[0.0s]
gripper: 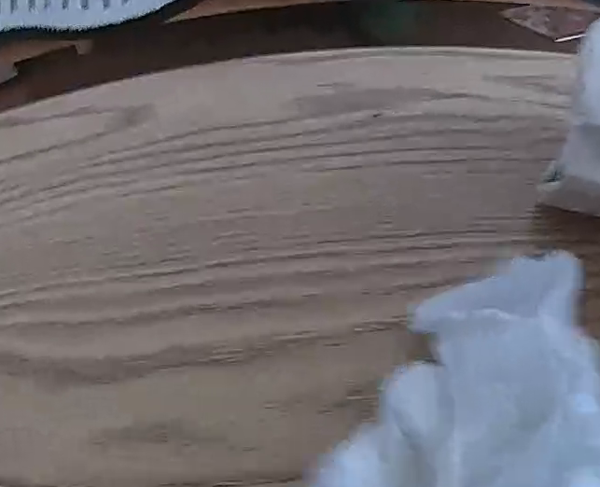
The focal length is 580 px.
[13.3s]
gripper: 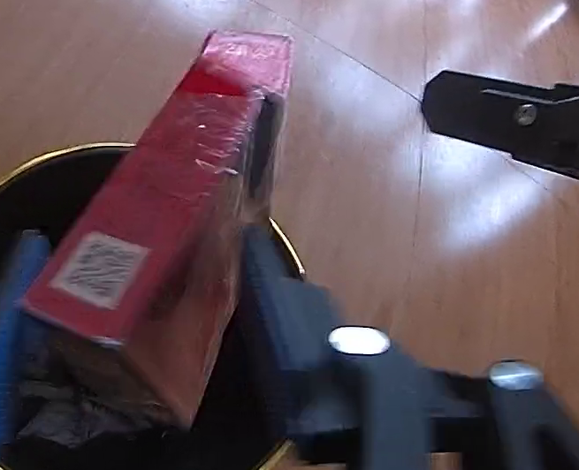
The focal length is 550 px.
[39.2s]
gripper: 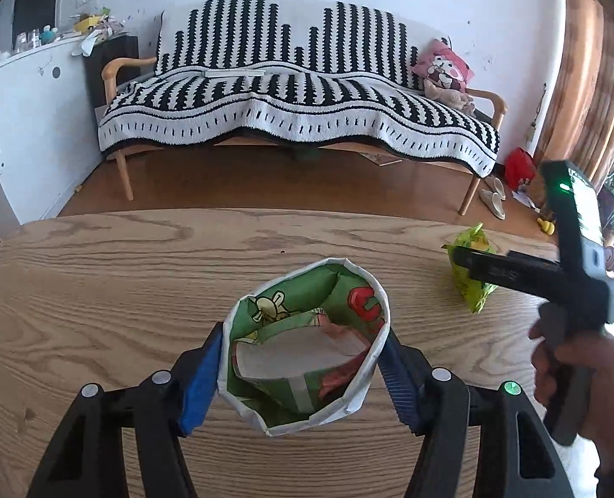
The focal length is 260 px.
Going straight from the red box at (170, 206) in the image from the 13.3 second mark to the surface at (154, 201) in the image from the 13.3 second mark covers 0.3cm.
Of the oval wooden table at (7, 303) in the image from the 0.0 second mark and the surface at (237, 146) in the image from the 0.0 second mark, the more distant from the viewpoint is the surface at (237, 146) in the image from the 0.0 second mark.
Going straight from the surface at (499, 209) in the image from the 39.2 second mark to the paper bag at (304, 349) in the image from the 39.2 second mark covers 169.9cm.
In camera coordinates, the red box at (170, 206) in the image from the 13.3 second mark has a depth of 10.3cm.
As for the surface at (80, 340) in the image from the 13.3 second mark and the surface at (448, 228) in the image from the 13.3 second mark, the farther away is the surface at (448, 228) in the image from the 13.3 second mark.
